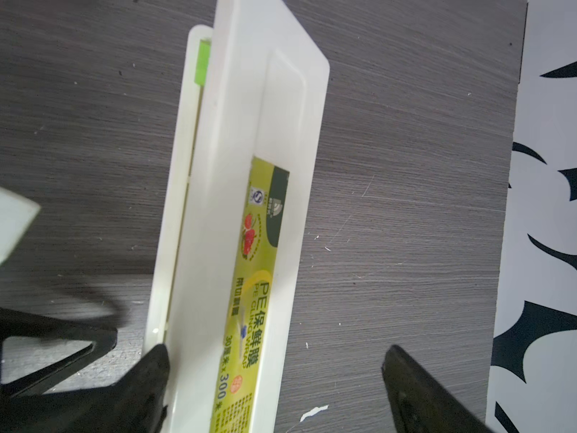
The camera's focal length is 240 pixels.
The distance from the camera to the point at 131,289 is 20.1 cm.
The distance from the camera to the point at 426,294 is 28.7 cm.
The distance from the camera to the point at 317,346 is 25.0 cm.
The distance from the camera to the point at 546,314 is 33.8 cm.
